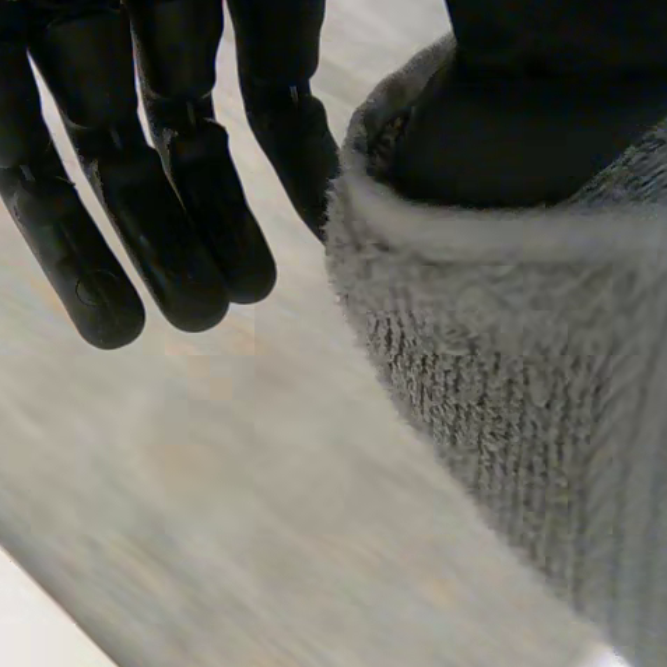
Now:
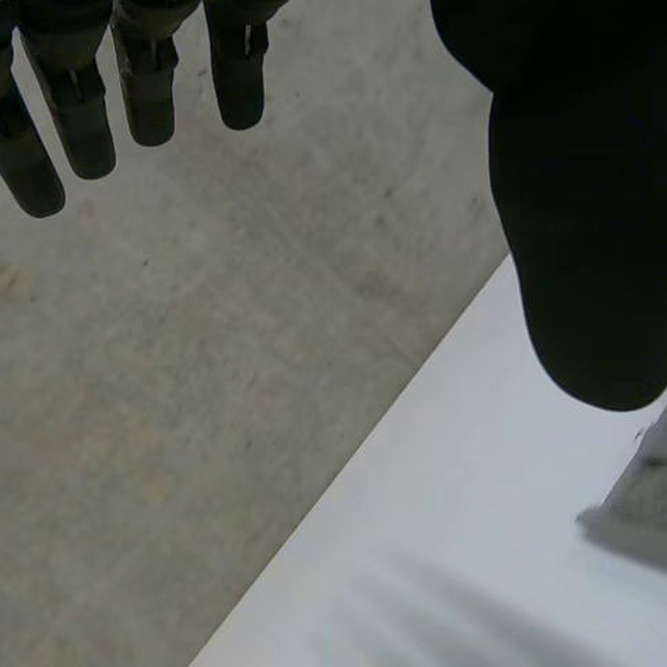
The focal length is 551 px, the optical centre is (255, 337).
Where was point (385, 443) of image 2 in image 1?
out of view
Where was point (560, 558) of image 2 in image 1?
out of view
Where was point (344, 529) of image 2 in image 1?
out of view
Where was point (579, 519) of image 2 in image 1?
out of view
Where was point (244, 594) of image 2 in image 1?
out of view
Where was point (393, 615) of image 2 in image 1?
out of view
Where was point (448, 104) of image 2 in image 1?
out of view
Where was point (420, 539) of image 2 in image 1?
out of view
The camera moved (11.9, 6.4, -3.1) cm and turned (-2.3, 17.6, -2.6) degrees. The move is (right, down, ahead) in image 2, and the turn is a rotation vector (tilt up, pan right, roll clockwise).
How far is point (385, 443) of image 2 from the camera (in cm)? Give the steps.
In image 1: out of view, so can't triangulate
Depth ≈ 57.9 cm
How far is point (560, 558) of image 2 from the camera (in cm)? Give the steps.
In image 1: out of view, so can't triangulate
Depth ≈ 28.9 cm
